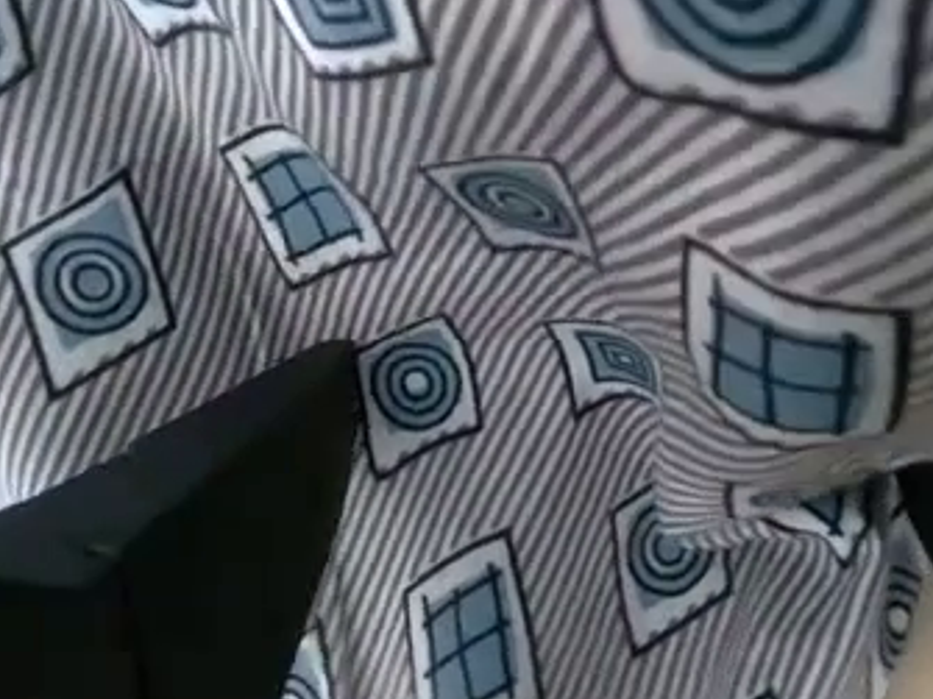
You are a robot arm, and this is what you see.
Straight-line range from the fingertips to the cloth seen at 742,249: 2 inches.
